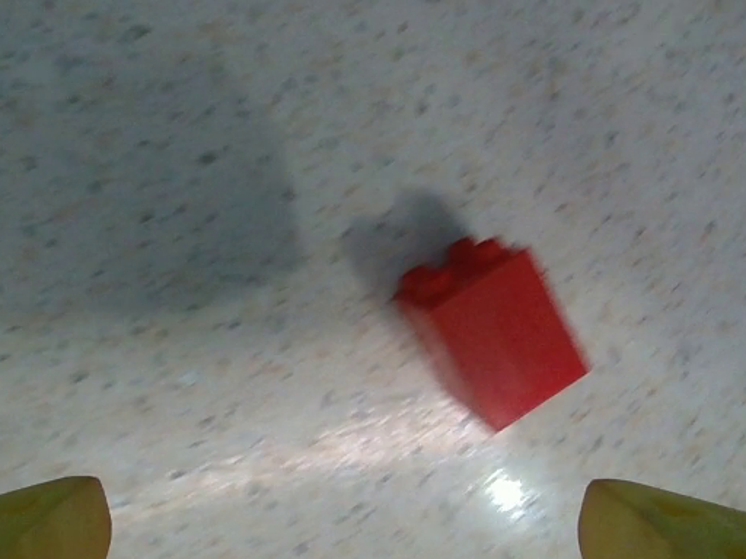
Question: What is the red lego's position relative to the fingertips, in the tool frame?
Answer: You'd move 0.035 m right, 0.006 m up and 0.059 m forward.

